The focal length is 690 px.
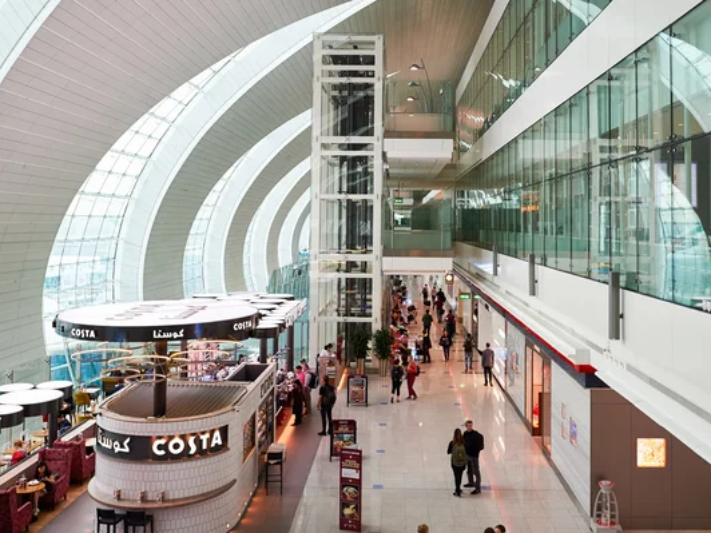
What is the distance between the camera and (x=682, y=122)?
22.1ft

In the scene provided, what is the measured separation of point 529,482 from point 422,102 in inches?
888

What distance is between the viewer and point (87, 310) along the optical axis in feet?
41.7

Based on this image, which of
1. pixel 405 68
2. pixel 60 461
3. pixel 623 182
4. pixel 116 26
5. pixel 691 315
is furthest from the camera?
pixel 405 68

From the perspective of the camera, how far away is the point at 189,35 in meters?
19.8

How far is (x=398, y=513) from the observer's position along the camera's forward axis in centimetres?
1151

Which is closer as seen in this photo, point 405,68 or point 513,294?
point 513,294

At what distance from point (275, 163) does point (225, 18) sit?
2314 centimetres

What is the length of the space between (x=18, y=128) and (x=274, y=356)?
32.5 ft

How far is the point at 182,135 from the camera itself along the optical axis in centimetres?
2821

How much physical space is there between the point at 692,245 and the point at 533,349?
10.5 metres

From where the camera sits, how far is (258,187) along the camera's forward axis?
44.5m

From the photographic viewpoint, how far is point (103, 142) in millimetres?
21056

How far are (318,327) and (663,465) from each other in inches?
586

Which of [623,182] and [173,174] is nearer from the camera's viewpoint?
[623,182]

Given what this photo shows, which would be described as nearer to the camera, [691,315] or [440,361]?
[691,315]

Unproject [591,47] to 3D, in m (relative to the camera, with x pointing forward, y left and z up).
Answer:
(10.30, -3.49, 3.24)

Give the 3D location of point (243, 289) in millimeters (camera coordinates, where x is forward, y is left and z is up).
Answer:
(52111, 8431, -1715)

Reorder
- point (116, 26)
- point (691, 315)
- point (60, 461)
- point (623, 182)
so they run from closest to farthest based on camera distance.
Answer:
1. point (691, 315)
2. point (623, 182)
3. point (60, 461)
4. point (116, 26)

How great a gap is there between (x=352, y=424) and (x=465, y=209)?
18.4m

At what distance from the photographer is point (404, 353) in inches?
974

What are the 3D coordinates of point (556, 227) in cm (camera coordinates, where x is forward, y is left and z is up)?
(1292, -373, 72)

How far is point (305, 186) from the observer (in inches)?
2377
